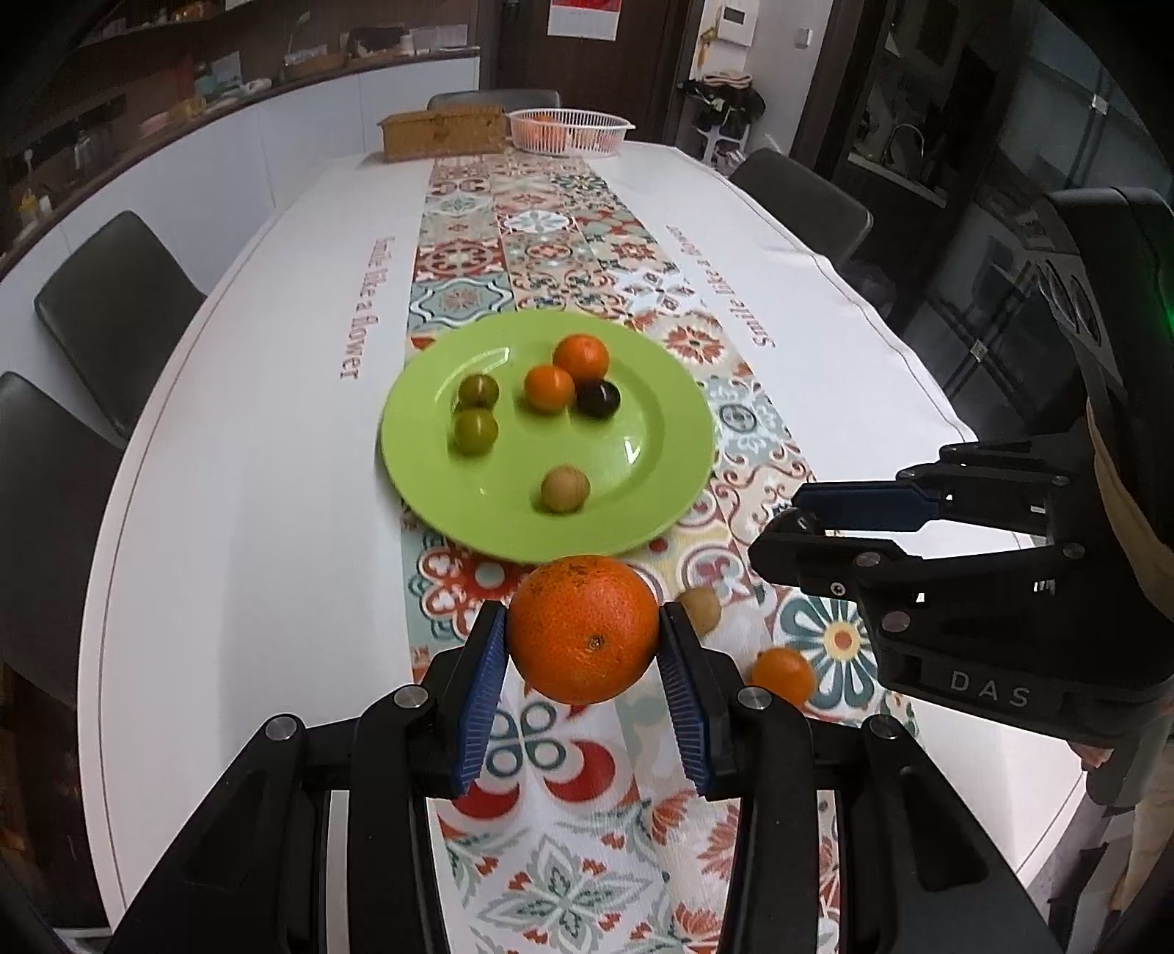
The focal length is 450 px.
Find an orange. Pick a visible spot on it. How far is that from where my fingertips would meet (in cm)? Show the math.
Where the fingertips would meet: at (581, 616), depth ~ 13.1 cm
Orange: at (585, 617), depth ~ 10.6 cm
Ahead = object depth - fingertip depth = 10.6 - 13.1 = -2.5 cm
Right of the fingertips ~ 0.1 cm
Down from the fingertips ~ -0.6 cm
Straight-line distance = sqrt(ahead**2 + right**2 + down**2) = sqrt((-2.5)**2 + 0.1**2 + (-0.6)**2) = 2.6 cm
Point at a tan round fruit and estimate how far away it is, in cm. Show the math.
Location: (564, 492)
Edge pixels: (553, 512), (575, 468)
Size in the image = sqrt((575 - 553)**2 + (512 - 468)**2) = 49 px
Actual size ~ 2.8 cm
Distance = focal length * actual size / size in the image = 450 * 2.8 / 49 = 25.7 cm
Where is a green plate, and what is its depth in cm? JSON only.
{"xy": [646, 461], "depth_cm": 29.1}
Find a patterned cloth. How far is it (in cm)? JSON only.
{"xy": [585, 842], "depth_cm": 17.2}
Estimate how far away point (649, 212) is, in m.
0.559
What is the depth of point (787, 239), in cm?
58.9
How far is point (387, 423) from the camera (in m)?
0.270
